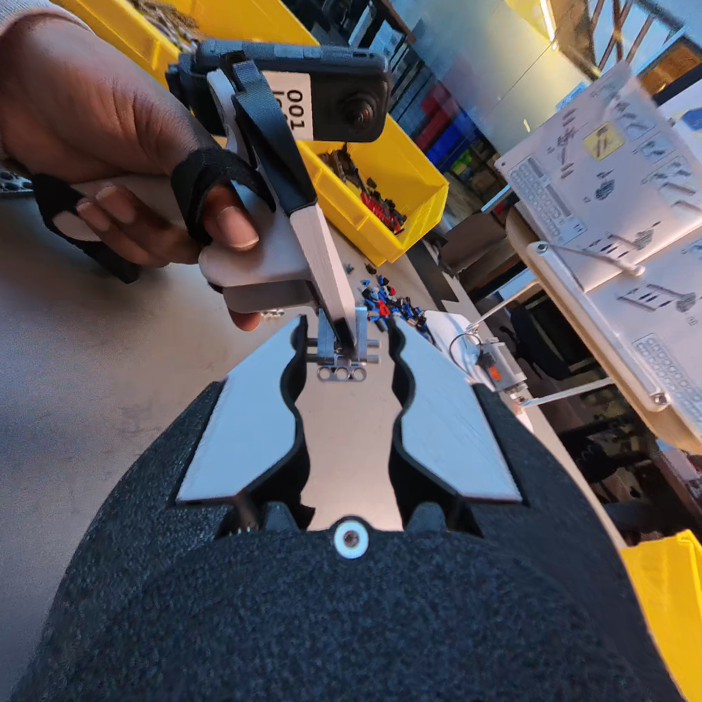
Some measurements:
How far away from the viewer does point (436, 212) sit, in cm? 40.4 cm
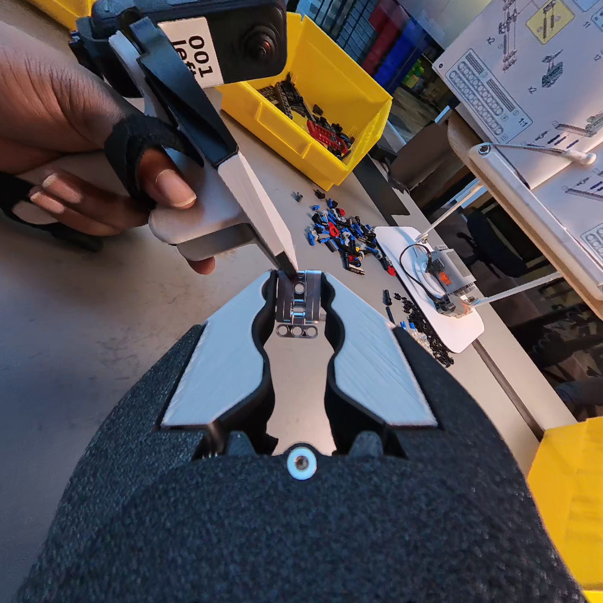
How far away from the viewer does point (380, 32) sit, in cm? 388.0 cm
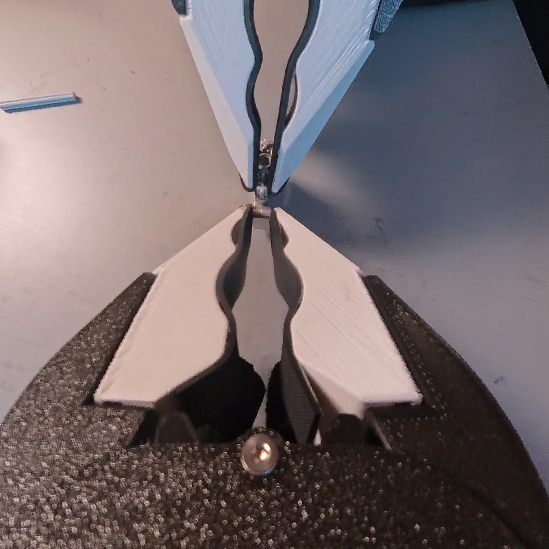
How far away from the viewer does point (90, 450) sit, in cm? 5.8 cm
